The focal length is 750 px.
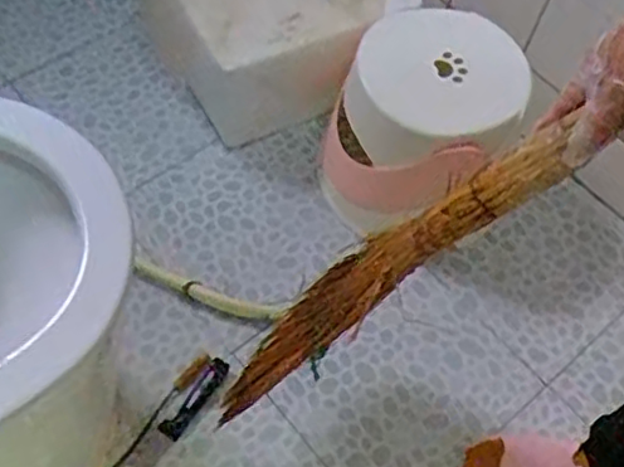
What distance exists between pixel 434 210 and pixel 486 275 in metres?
0.37

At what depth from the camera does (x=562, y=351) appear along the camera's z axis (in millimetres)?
983

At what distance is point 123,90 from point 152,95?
0.04 metres

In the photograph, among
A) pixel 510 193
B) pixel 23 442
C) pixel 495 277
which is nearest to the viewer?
pixel 510 193

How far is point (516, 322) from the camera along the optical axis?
1.00 meters

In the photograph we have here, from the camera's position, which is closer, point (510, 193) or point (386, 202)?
point (510, 193)

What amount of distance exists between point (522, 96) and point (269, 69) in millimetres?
320

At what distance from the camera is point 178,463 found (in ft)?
2.81

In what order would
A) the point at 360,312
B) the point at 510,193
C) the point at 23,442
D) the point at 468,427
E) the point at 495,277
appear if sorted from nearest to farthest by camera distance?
1. the point at 510,193
2. the point at 360,312
3. the point at 23,442
4. the point at 468,427
5. the point at 495,277

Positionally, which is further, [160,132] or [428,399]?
[160,132]

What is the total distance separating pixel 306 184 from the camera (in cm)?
105.6

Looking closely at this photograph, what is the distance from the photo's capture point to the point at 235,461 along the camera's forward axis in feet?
2.85

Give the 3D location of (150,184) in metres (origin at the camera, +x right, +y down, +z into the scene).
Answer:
(-0.222, -0.067, 1.022)

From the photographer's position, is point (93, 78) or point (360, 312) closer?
point (360, 312)

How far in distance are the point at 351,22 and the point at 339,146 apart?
6.94 inches

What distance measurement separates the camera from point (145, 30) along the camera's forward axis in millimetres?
1107

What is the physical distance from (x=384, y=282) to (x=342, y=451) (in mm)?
293

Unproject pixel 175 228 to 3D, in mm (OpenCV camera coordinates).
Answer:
(-182, -7, 998)

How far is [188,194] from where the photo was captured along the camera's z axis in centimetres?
102.7

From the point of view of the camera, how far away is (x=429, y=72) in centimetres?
92.4

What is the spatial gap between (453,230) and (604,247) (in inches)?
20.18

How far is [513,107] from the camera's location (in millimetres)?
908

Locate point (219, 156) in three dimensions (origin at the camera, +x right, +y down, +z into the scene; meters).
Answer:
(-0.132, -0.110, 1.065)
